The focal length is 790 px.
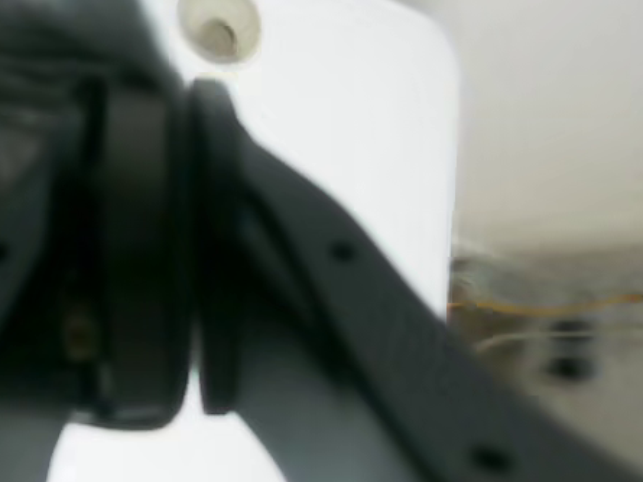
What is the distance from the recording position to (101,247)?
3.67 inches

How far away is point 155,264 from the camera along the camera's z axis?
0.310 ft

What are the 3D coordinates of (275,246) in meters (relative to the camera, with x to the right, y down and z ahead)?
(-0.006, 0.000, 0.090)

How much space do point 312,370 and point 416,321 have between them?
0.037 feet

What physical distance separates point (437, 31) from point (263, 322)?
1.958 feet

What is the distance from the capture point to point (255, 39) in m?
0.538

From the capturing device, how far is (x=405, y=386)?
0.069 metres

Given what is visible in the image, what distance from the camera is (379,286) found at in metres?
0.082

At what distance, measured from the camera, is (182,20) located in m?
0.505

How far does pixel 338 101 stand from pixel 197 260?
0.487 m

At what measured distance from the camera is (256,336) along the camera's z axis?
0.094 meters

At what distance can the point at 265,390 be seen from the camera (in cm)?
9.6

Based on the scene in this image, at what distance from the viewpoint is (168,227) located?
0.095 meters

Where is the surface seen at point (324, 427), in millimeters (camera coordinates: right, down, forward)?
(0, 18, 79)

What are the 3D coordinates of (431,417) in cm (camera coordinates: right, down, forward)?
(0.8, 1.4, 6.6)
